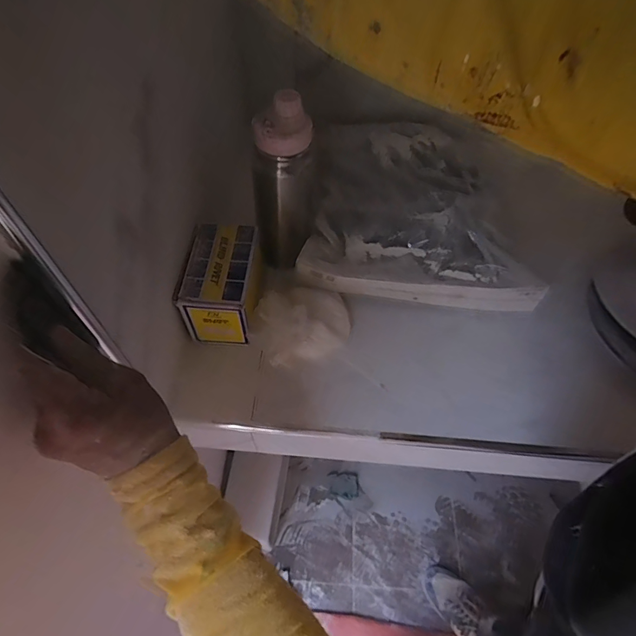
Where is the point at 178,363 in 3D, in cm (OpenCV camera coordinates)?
(-17.4, 5.7, 50.0)

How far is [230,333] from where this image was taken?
0.536 m

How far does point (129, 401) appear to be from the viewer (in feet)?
0.890

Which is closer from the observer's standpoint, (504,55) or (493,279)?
(504,55)

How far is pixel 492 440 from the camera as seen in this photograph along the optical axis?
515mm

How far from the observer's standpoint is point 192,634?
0.852 feet

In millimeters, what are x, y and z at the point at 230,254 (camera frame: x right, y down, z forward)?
(-114, -81, 527)

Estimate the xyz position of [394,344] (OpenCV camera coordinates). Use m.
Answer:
(0.105, 0.038, 0.577)

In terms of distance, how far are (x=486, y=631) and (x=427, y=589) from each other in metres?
0.177

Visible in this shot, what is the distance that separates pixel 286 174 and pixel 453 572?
1.276m

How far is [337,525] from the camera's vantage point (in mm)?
1264

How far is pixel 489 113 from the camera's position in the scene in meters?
0.205

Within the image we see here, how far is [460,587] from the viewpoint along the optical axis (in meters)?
1.170

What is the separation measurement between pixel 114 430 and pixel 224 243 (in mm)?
333

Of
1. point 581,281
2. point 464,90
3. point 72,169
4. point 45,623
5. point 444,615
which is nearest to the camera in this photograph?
point 464,90

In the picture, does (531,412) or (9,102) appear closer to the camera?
(9,102)

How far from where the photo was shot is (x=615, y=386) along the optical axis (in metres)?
0.555

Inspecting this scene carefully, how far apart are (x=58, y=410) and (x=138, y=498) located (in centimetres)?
8.3

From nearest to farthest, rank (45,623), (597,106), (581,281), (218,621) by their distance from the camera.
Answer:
(597,106), (218,621), (45,623), (581,281)

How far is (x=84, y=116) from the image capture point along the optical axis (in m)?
0.314

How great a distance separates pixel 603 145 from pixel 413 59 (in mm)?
92

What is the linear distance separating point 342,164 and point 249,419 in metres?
0.473
